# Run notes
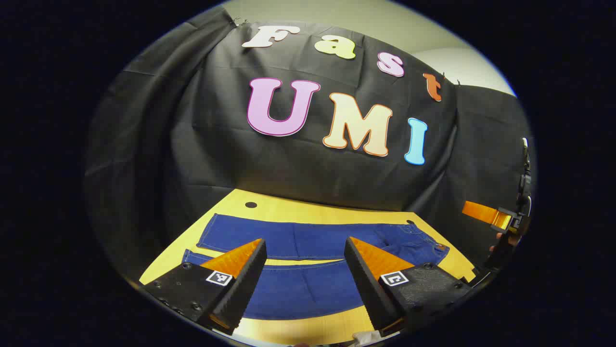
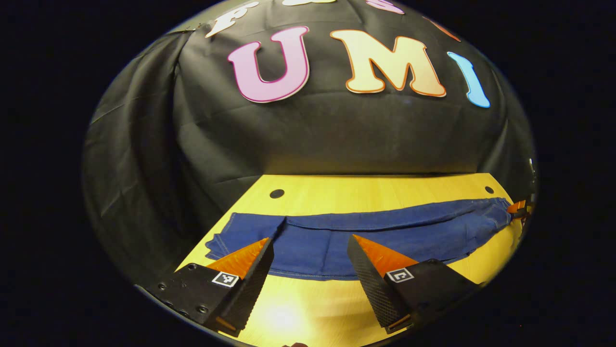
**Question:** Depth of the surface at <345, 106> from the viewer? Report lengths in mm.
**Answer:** 399 millimeters

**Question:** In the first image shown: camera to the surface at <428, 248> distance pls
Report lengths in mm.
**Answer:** 403 millimeters

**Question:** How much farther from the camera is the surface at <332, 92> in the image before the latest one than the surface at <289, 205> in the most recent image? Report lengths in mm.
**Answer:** 134 millimeters

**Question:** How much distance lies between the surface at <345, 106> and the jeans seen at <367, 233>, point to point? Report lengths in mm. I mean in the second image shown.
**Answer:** 387 millimeters

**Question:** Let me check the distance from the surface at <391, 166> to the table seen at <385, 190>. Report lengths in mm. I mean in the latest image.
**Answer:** 104 millimeters

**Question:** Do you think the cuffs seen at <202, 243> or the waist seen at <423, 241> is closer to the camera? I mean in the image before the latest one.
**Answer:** the cuffs

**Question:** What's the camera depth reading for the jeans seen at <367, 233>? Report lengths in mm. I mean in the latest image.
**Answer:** 302 millimeters

